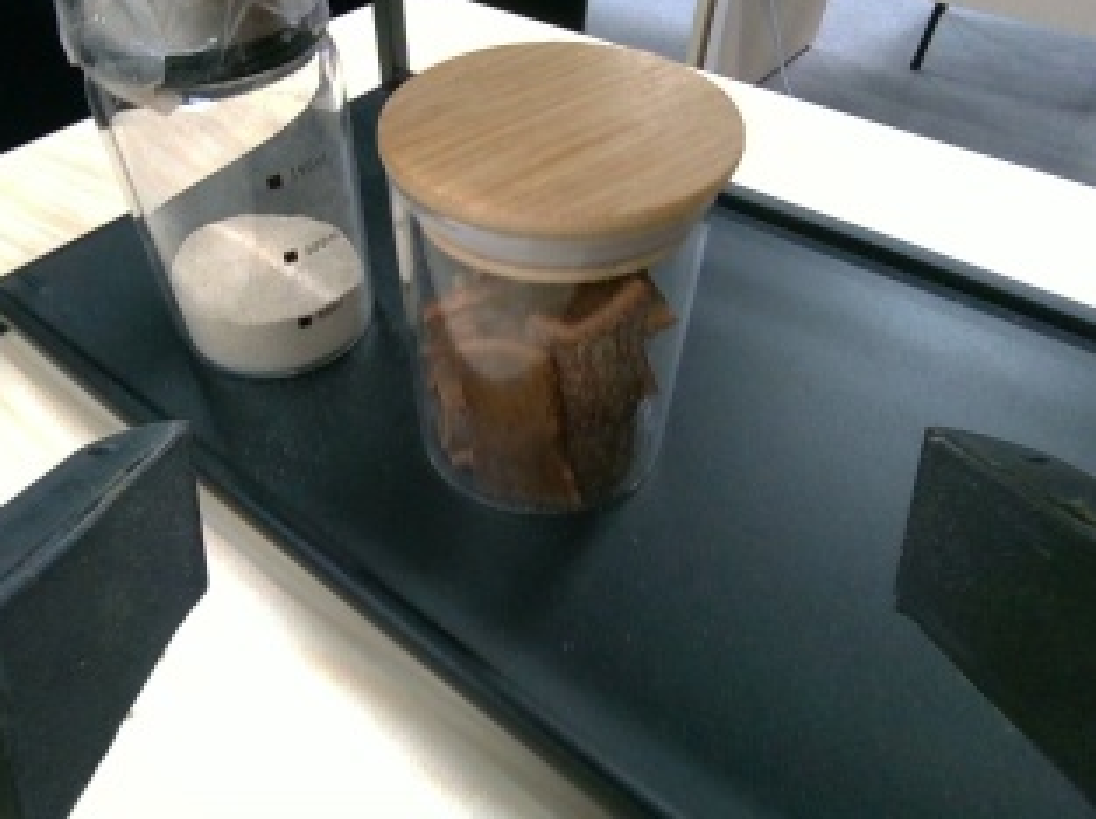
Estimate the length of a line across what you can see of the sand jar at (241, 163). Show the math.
Actual span ≈ 5.5 cm
Endpoints: (125, 187), (352, 142)
Span in pixels = √((352 − 125)² + (187 − 142)²) = 231 px
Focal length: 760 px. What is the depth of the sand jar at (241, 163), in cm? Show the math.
Distance = focal length × actual span / span in pixels = 760 × 5.5 / 231 = 18.1 cm
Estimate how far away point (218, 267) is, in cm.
19.0
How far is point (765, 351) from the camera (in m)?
0.222
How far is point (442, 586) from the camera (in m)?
0.174
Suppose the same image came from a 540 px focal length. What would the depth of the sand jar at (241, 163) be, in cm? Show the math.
Distance = focal length × actual span / span in pixels = 540 × 5.5 / 231 = 12.9 cm
